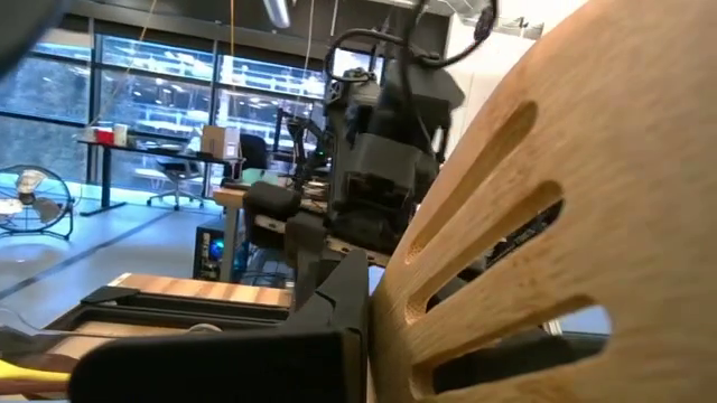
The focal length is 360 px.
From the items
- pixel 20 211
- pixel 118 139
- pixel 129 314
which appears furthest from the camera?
pixel 118 139

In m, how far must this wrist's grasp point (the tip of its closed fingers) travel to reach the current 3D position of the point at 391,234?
0.167

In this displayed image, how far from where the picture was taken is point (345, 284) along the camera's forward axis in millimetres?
80

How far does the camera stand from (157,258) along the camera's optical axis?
9.353 ft

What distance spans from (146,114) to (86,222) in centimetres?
139.2

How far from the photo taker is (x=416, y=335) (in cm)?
6.6

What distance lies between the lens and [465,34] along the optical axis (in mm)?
4339

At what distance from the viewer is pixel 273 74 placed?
13.645 feet

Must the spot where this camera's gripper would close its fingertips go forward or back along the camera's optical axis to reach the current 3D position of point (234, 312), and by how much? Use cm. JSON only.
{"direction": "forward", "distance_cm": 49.8}

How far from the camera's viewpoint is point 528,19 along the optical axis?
4.067m

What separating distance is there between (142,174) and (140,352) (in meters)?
4.649

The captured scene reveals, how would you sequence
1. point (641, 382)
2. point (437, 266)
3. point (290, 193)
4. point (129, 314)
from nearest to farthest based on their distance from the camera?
point (641, 382) < point (437, 266) < point (290, 193) < point (129, 314)

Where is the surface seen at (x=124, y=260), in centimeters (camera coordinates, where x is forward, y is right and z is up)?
(274.3, -180.0, -42.2)

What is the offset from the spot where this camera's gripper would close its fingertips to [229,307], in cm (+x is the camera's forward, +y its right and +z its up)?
(51.6, -23.8, -15.8)

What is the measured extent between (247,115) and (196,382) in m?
4.449

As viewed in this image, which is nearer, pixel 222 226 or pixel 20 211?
pixel 222 226

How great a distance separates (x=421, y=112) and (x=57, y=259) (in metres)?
3.243

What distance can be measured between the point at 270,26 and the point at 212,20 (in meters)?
0.657

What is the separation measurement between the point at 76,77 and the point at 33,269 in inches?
104.42

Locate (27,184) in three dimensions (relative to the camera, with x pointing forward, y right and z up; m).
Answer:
(2.931, -2.724, 0.171)

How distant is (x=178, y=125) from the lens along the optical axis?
4.138 metres

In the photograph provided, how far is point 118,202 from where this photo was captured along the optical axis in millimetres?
4124

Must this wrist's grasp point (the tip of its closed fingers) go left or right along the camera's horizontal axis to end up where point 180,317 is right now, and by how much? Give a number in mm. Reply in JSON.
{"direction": "left", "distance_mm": 293}

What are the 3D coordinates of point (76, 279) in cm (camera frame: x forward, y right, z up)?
(235.0, -186.1, -48.7)

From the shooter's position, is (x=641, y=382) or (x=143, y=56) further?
(x=143, y=56)

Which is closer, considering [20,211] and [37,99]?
[20,211]

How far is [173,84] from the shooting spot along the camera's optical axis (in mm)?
4115
